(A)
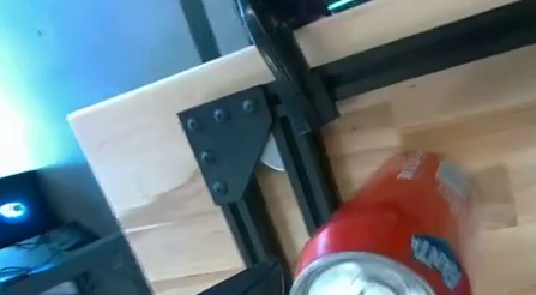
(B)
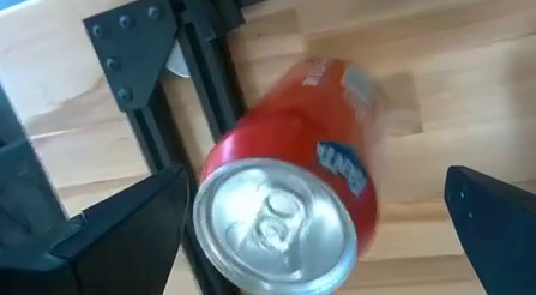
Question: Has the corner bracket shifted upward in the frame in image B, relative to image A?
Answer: yes

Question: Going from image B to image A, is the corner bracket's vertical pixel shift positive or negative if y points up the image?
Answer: negative

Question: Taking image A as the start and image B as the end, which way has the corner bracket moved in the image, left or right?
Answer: left

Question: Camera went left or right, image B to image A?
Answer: left

